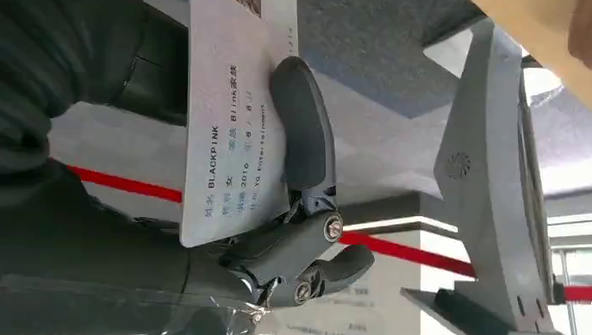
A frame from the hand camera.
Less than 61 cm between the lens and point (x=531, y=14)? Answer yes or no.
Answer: Yes.
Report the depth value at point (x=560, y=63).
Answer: 32.1 cm, roughly.
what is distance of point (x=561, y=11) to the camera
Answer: The camera is 26.8 cm from point (x=561, y=11).
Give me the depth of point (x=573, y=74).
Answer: About 33.3 cm.
